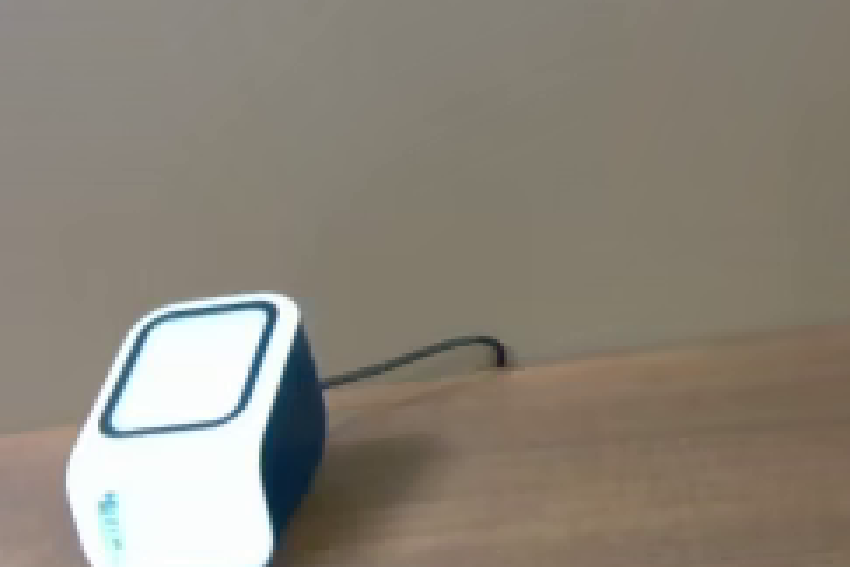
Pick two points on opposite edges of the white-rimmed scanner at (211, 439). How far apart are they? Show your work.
Actual size ~ 10.6 cm
Edge pixels: (78, 439), (323, 439)
Apparent size = 323 - 78 = 245 px
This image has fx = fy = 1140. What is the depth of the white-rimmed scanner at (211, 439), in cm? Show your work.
Distance from the camera = focal length * actual size / apparent size = 1140 * 10.6 / 245 = 49.3 cm
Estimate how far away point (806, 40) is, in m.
0.56
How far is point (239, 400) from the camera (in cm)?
49.3
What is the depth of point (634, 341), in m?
0.64
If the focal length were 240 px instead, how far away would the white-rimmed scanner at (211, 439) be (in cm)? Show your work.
Distance from the camera = focal length * actual size / apparent size = 240 * 10.6 / 245 = 10.4 cm
